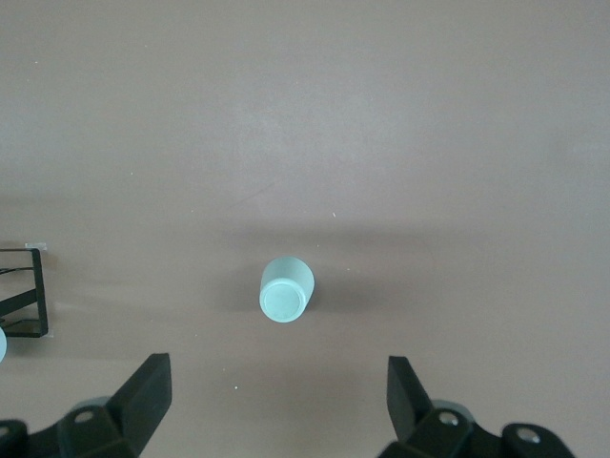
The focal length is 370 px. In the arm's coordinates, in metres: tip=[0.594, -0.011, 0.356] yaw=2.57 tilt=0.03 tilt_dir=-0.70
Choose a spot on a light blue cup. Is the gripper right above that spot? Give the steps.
Light blue cup: pixel (287, 283)
Where the gripper would land: (305, 244)
Offset right in the image ≈ -0.019 m
Offset up in the image ≈ -0.034 m
Image right, in the arm's axes = (cos(yaw), sin(yaw)) = (cos(2.57), sin(2.57)) = (-0.841, 0.541)
Image up, in the arm's axes = (-sin(yaw), cos(yaw)) = (-0.541, -0.841)
Move = offset right × image right + offset up × image up = -0.019 × (-0.841, 0.541) + (-0.034) × (-0.541, -0.841) = (0.034, 0.018) m
Goal = tip + move = (0.594, -0.011) + (0.034, 0.018) = (0.628, 0.007) m
Distance to move = √(0.034² + 0.018²) = 0.038 m
Lined up (within 0.02 m)? 0.038 ≥ 0.02, so no
